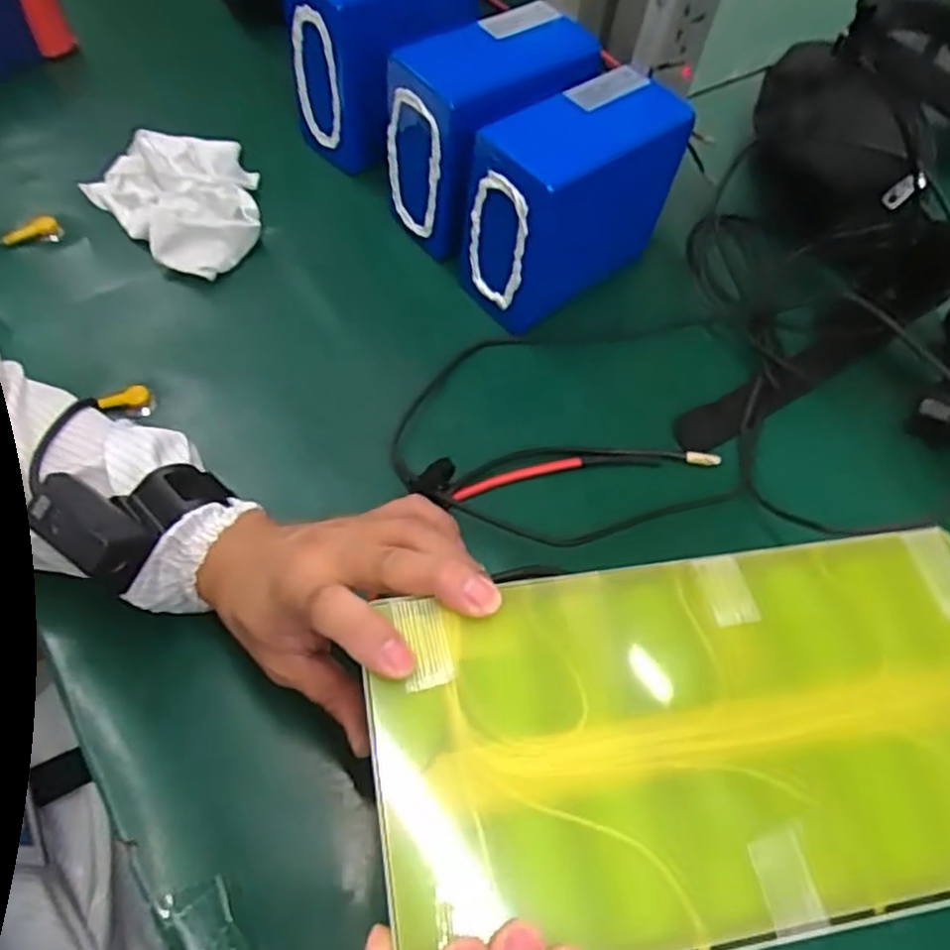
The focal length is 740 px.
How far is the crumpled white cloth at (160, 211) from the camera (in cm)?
60.7
